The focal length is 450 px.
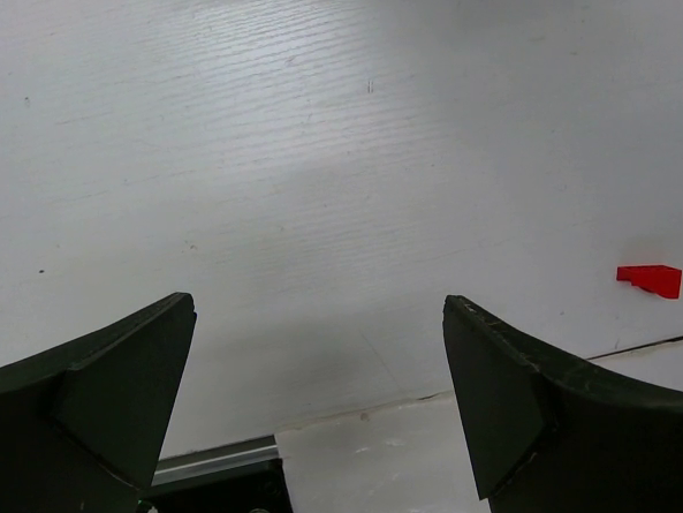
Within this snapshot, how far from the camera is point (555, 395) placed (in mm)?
75

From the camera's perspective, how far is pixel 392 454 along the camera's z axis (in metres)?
0.307

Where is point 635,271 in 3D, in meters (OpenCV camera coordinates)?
(0.188, 0.010, 0.291)

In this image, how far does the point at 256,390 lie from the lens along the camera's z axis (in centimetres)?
29.4

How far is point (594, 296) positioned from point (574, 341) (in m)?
0.033

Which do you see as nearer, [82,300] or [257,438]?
[82,300]

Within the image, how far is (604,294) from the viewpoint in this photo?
0.301 metres

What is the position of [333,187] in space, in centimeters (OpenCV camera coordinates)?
(-0.5, -4.2, 27.5)

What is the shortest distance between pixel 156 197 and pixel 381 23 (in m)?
0.167

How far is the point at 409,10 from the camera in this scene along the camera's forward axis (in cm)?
25.9

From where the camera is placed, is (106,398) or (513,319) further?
(513,319)

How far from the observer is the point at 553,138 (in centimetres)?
28.0

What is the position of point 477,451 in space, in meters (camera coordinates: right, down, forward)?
(0.035, 0.049, 0.115)

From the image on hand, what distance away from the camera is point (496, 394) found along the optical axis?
0.102 meters

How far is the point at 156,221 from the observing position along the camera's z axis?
27.0 centimetres

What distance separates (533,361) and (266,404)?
23.7cm

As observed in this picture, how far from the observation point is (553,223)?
290 millimetres

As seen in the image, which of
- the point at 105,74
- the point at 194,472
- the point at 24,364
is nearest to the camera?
the point at 24,364

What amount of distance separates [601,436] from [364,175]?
0.741 ft

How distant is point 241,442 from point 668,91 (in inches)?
13.85

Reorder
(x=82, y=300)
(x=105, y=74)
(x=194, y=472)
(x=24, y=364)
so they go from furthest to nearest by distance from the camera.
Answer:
(x=194, y=472) → (x=82, y=300) → (x=105, y=74) → (x=24, y=364)

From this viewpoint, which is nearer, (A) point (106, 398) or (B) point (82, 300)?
(A) point (106, 398)

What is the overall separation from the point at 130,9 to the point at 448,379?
296mm
